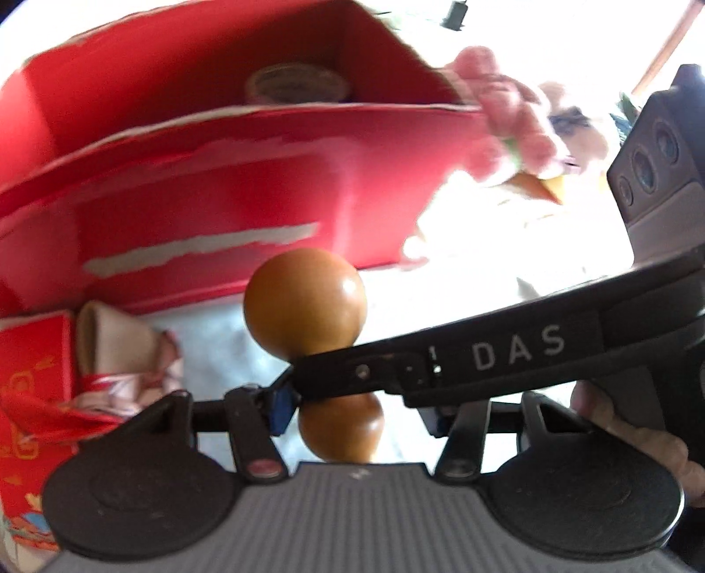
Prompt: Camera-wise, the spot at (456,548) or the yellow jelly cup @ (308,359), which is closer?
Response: The camera can't see the yellow jelly cup from here.

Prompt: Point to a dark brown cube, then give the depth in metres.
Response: No dark brown cube in view, so I can't say.

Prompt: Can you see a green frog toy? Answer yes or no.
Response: no

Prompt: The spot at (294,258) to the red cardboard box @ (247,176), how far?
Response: roughly 0.035 metres

